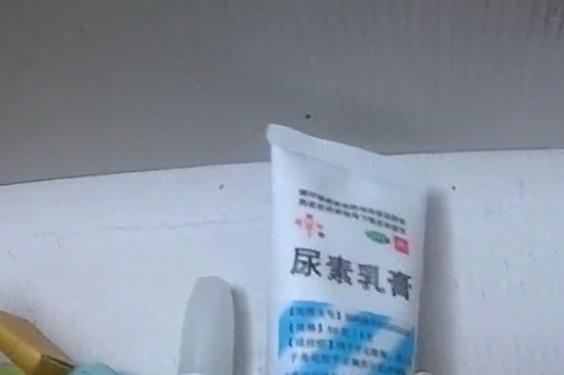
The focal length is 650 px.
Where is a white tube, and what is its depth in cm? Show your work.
Pixel: (349, 213)
Edges: (268, 348), (414, 353)
Size in pixels = √((414 − 268)² + (353 − 348)²) = 146 px
Physical size ≈ 3.4 cm
Depth = focal length × physical size ÷ size in pixels = 650 × 3.4 ÷ 146 = 15.1 cm
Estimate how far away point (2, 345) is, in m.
0.181
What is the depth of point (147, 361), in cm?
21.0
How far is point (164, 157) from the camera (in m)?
0.228
